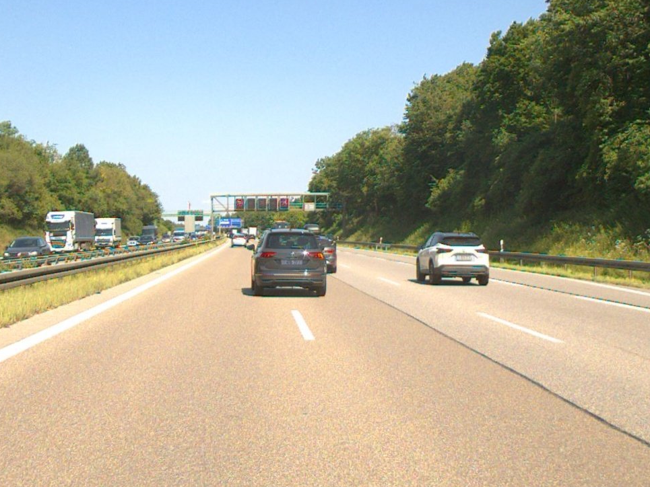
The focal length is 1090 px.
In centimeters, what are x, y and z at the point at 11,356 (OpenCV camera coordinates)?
(-381, 131, 1306)

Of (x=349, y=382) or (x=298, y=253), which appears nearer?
(x=349, y=382)

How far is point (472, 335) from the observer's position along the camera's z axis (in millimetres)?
16769

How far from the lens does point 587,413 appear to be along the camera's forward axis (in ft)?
31.5

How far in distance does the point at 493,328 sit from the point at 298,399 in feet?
28.5

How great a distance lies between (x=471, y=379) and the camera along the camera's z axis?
11.7m

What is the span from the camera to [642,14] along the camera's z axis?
60291mm

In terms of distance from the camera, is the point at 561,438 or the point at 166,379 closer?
the point at 561,438

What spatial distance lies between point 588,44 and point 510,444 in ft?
199

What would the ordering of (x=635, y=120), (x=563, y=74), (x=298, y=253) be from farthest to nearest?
1. (x=563, y=74)
2. (x=635, y=120)
3. (x=298, y=253)

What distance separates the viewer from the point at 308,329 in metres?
17.6

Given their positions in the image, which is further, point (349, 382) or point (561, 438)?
point (349, 382)

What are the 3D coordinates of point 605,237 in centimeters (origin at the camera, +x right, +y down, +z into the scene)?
(1366, -29, 5389)

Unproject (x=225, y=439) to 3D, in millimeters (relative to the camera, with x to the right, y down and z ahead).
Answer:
(-744, 1391, 8086)

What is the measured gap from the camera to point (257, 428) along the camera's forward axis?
8591 mm

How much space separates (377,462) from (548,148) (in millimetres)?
64515

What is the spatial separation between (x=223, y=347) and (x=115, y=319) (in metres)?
4.83

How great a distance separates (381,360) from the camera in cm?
1331

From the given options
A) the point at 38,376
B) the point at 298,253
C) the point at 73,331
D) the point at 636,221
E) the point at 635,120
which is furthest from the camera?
the point at 635,120

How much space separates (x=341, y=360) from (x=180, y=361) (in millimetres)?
1960

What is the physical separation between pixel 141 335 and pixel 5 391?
5.76 m

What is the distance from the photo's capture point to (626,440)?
8282mm

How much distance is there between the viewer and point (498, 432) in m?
8.59
